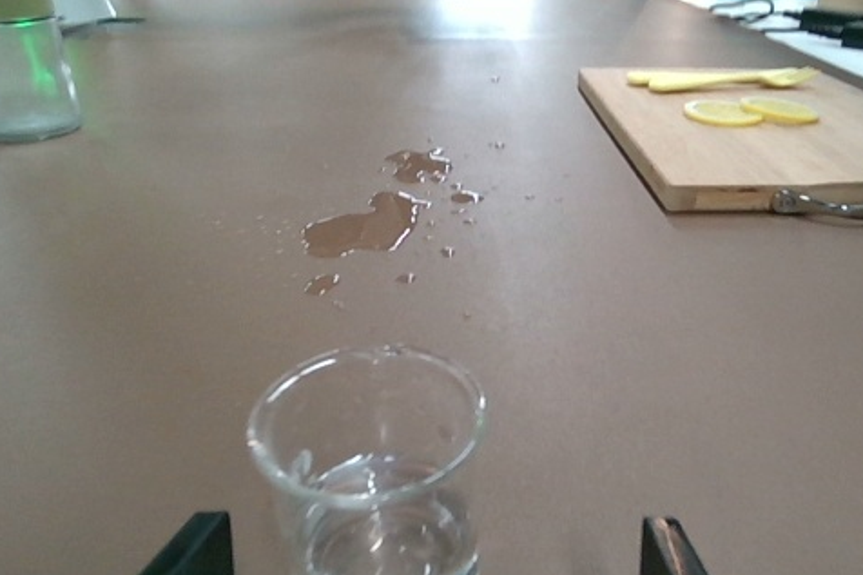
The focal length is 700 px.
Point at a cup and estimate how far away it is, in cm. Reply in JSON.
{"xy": [365, 436], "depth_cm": 21.5}
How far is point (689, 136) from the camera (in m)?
0.475
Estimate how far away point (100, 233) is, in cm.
37.2
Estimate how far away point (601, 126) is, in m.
0.560
